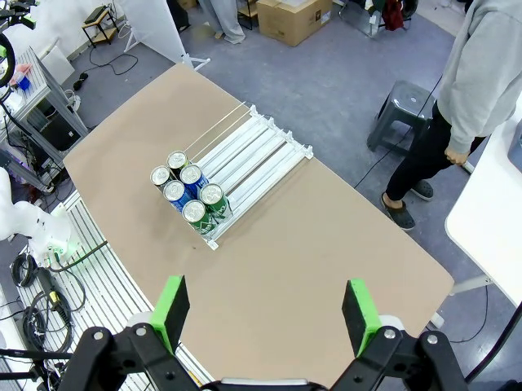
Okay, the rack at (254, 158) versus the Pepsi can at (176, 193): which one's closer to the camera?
the Pepsi can

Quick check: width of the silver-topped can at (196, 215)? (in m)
about 0.05 m

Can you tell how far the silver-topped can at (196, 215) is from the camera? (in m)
about 0.62 m

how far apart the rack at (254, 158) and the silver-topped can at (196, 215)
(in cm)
about 28 cm

